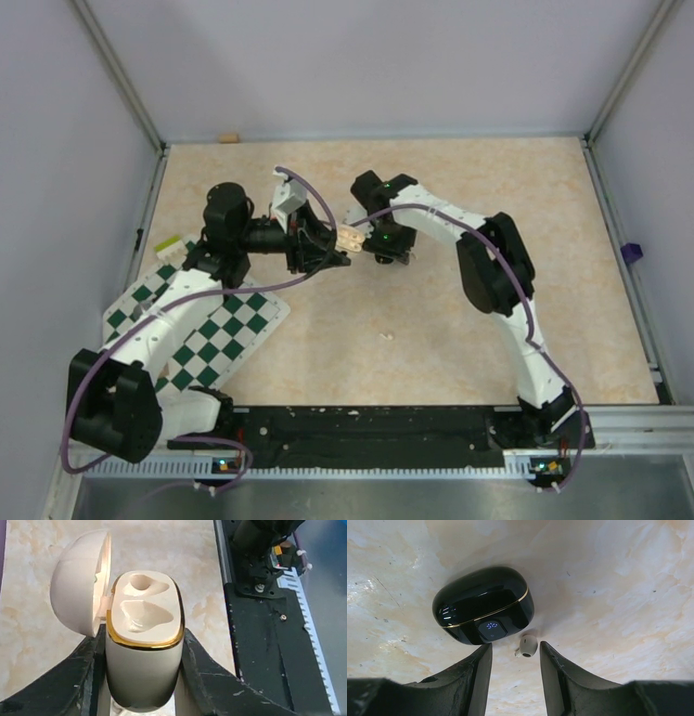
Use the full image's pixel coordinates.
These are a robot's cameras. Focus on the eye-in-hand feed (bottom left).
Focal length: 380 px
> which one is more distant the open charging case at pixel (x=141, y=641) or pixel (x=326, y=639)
Pixel (x=326, y=639), by depth.
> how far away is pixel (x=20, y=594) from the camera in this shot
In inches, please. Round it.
About 17 in.
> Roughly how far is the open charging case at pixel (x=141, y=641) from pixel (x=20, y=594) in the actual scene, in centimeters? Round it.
Just about 38 cm.
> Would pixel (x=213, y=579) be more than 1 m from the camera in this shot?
nope
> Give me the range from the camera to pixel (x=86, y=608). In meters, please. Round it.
0.11 m from the camera.
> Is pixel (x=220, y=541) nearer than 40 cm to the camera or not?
nope
